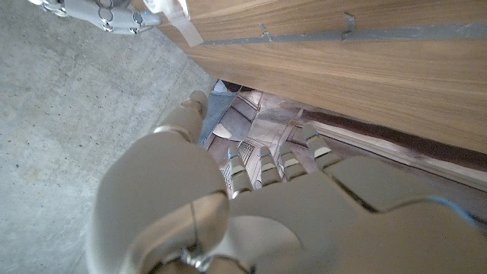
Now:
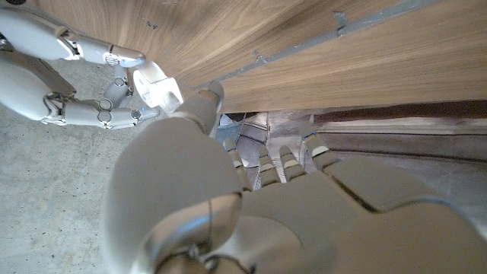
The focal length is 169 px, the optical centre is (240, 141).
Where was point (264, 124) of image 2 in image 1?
[256, 103]
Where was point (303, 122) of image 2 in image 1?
[292, 113]
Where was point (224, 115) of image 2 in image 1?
[220, 81]
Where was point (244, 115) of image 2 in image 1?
[240, 88]
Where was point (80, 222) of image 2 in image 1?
[50, 142]
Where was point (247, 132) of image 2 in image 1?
[238, 105]
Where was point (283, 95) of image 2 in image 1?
[280, 80]
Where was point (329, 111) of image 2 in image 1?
[318, 111]
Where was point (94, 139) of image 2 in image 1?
[77, 61]
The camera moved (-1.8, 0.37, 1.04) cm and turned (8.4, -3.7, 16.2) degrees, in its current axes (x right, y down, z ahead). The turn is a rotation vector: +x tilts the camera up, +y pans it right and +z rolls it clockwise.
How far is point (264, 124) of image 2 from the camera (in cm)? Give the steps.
In image 1: (256, 103)
Lens distortion: small
Corrected for the turn = (256, 103) rotated by (-8.4, 3.7, -16.2) degrees = (259, 124)
Disparity in x = 259 - 264 = -5 px, too small to triangulate
Estimated depth ≈ 72.4 cm
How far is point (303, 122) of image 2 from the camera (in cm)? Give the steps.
In image 1: (292, 113)
Lens distortion: small
Corrected for the turn = (292, 113) rotated by (-8.4, 3.7, -16.2) degrees = (296, 123)
Disparity in x = 296 - 303 = -7 px, too small to triangulate
Estimated depth ≈ 59.3 cm
